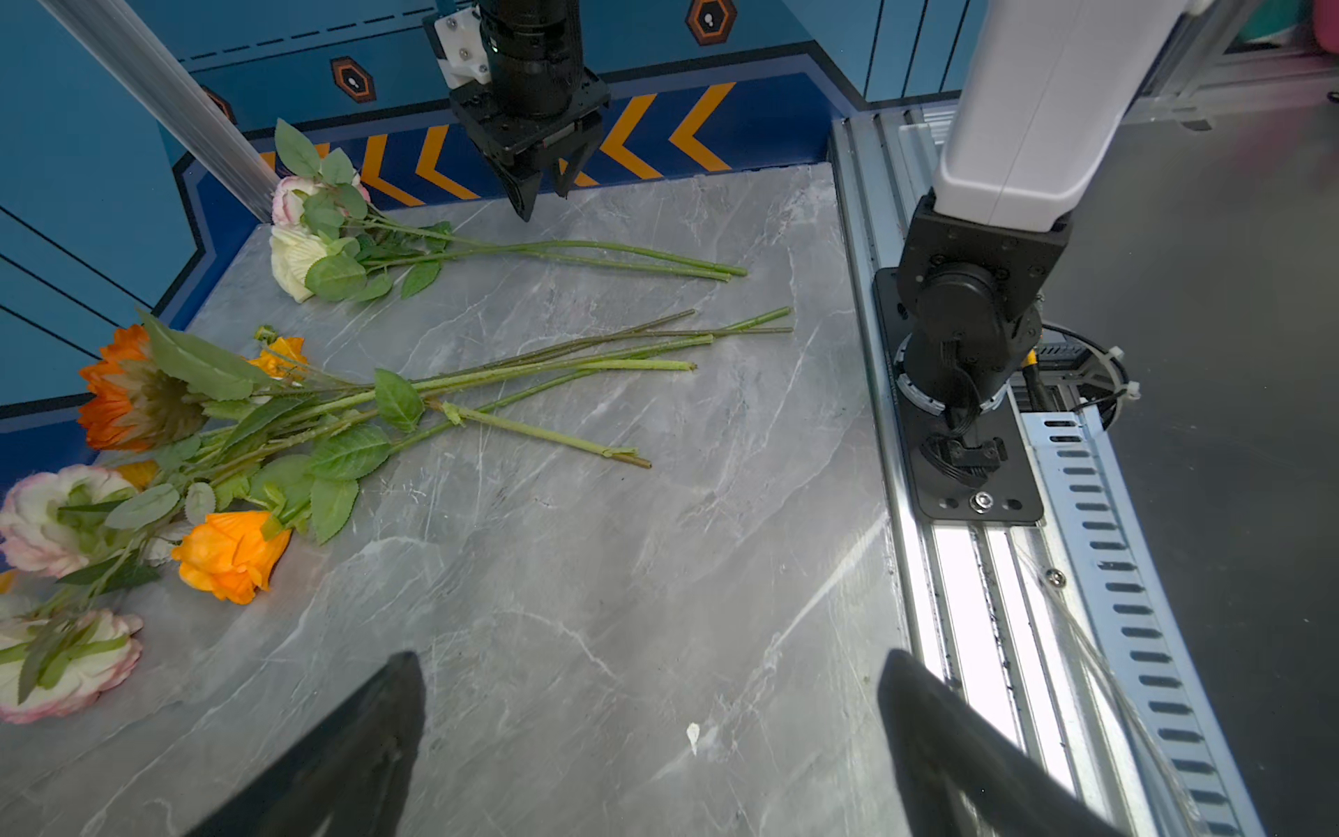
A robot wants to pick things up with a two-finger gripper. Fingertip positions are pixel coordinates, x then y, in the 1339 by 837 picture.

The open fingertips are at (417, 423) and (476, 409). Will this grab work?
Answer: No

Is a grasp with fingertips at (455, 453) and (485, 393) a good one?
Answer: Yes

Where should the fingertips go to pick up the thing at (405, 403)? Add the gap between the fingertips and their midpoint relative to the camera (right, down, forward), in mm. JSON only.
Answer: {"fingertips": [[437, 446], [456, 388]], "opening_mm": 52, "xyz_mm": [-170, 6, 389]}

